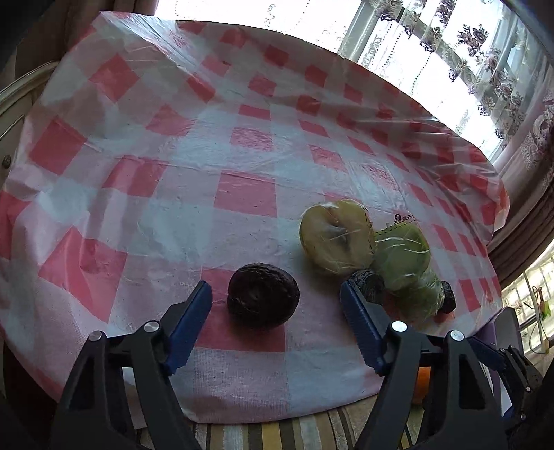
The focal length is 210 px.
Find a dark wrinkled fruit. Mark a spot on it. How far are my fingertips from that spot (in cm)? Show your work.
Where the fingertips would meet: pixel (277, 285), depth ≈ 13.1 cm
Dark wrinkled fruit: pixel (264, 296), depth ≈ 11.5 cm
Forward = object depth − fingertip depth = 11.5 − 13.1 = -1.6 cm
Right of the fingertips ≈ -0.7 cm
Down from the fingertips ≈ 0.2 cm
Total distance = √(forward² + right² + down²) = √((-1.6)² + (-0.7)² + 0.2²) = 1.8 cm
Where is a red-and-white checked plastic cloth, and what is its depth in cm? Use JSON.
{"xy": [176, 152], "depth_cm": 20.4}
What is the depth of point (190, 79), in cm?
25.4
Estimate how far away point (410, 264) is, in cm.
15.1
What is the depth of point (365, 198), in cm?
26.0
